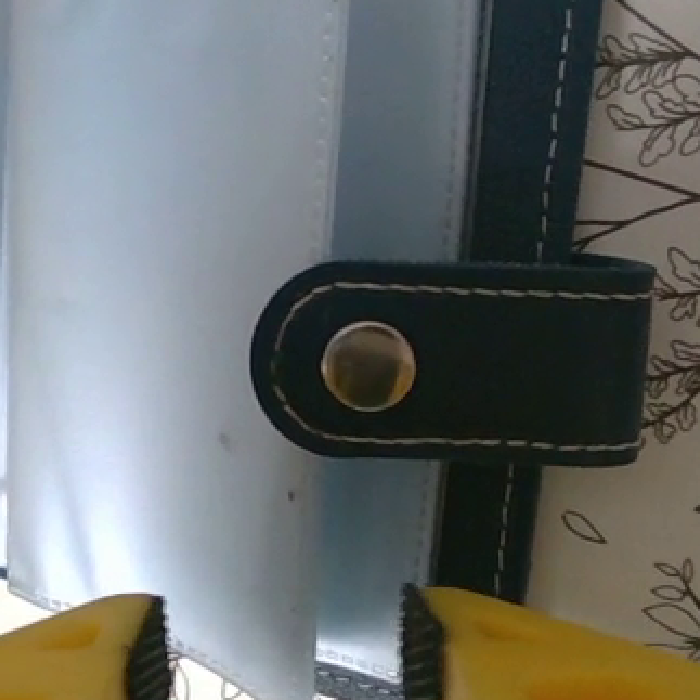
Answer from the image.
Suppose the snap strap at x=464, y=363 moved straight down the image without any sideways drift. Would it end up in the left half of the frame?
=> No
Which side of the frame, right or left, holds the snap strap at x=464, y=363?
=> Right
